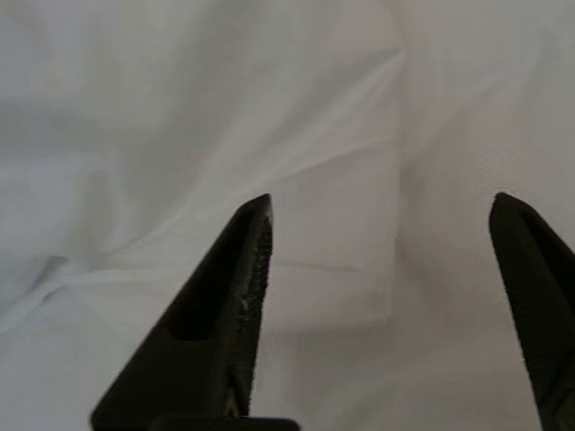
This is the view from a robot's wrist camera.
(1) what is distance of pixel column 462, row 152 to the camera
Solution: 19 cm
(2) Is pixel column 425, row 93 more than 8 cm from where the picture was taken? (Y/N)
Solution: Y
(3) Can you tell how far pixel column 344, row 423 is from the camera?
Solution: 17 cm
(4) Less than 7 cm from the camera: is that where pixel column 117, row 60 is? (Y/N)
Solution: N
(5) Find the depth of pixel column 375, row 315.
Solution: 18 cm
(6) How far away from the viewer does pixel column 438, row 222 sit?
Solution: 18 cm
